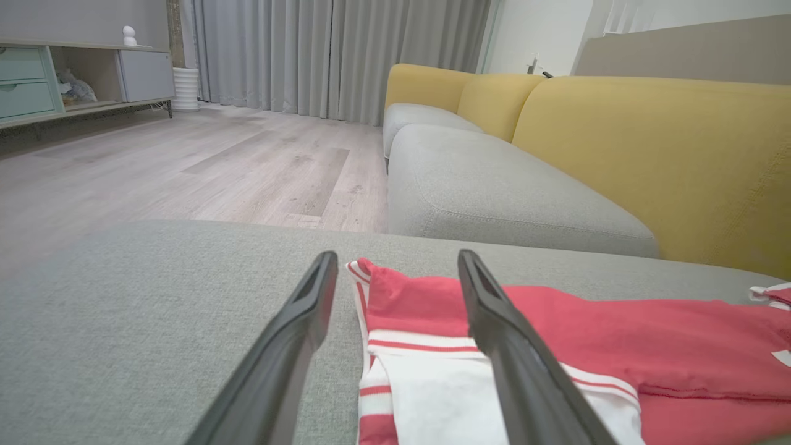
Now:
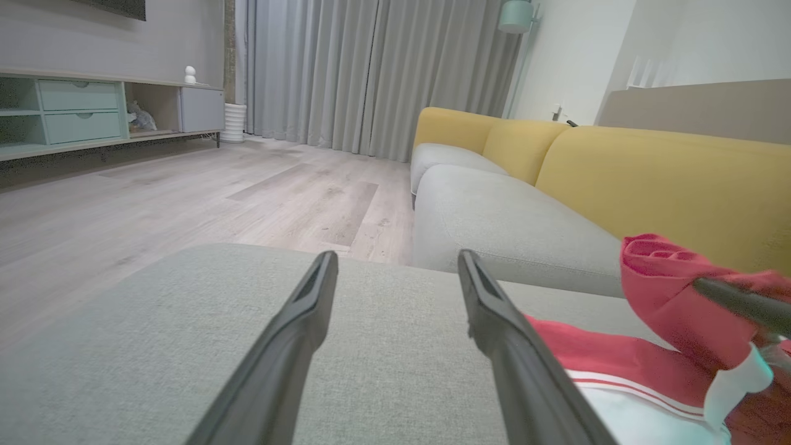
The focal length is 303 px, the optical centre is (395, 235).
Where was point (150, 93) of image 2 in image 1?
[83, 58]
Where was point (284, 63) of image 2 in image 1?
[237, 19]
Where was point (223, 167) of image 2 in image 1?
[177, 138]
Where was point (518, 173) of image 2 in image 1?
[494, 131]
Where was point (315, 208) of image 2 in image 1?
[281, 178]
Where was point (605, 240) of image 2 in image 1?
[586, 194]
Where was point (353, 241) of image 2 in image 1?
[324, 211]
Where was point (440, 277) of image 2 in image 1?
[417, 244]
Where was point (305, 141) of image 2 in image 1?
[268, 106]
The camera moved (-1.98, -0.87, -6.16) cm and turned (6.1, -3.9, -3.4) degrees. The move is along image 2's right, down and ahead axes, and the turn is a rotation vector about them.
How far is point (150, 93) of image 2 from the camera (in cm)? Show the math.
In image 1: (83, 58)
Lens distortion: too large to triangulate
Depth ≈ 205.9 cm
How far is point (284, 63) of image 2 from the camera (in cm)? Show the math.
In image 1: (237, 19)
Lens distortion: small
Corrected for the turn = (237, 19) rotated by (-6.1, 3.9, 3.4) degrees = (282, 62)
Parallax in x = 282 - 284 = -2 px, too small to triangulate
Depth ≈ 334.4 cm
